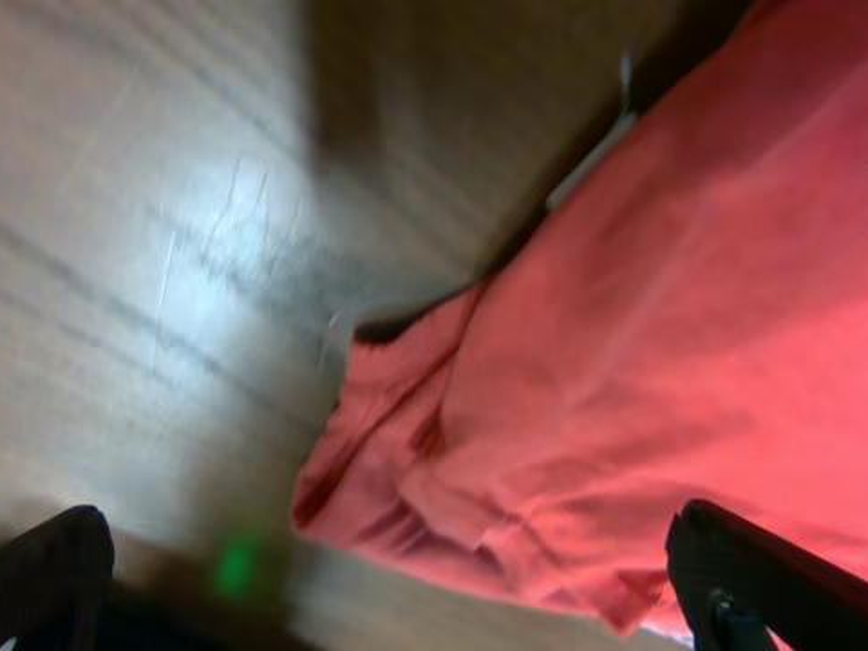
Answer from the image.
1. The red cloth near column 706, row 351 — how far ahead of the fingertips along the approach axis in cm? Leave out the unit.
7.3
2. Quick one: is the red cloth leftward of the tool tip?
No
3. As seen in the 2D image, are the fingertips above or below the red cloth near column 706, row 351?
Below
